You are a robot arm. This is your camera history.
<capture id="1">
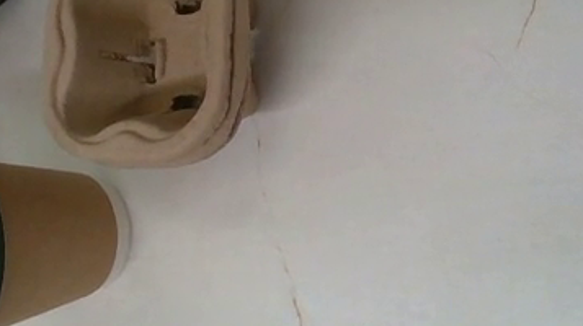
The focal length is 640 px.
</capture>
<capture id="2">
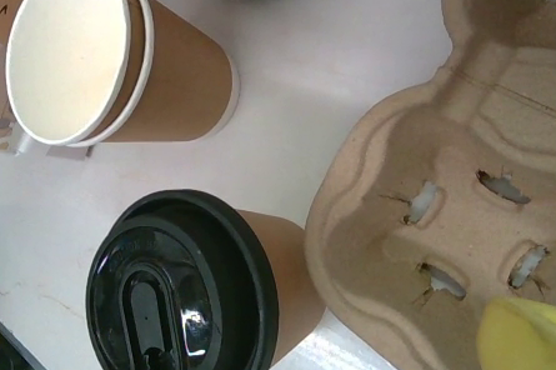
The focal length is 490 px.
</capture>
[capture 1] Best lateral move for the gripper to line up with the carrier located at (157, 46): left.
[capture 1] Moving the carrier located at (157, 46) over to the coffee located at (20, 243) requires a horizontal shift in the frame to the left.
